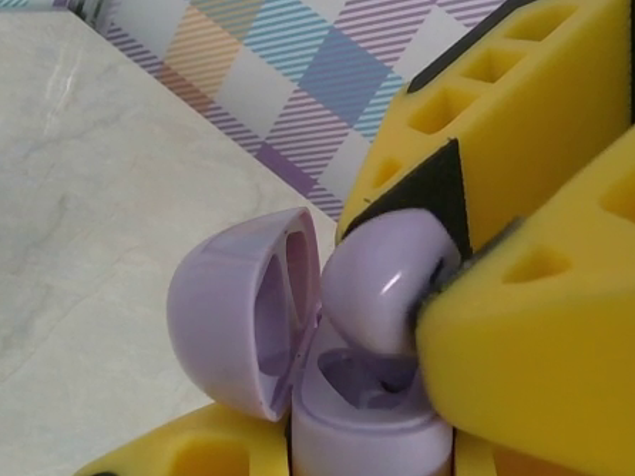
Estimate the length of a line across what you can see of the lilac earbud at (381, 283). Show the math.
Actual size ≈ 1.8 cm
Opposite edges: (352, 344), (419, 208)
Size in the image = √((419 − 352)² + (344 − 208)²) = 152 px
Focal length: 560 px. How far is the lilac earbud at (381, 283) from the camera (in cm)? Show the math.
Depth = focal length × actual size / size in the image = 560 × 1.8 / 152 = 6.6 cm
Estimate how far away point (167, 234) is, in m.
0.480
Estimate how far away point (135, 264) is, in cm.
43.5
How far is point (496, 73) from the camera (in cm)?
9.3
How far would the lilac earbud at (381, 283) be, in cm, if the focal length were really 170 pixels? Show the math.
Depth = focal length × actual size / size in the image = 170 × 1.8 / 152 = 2.0 cm
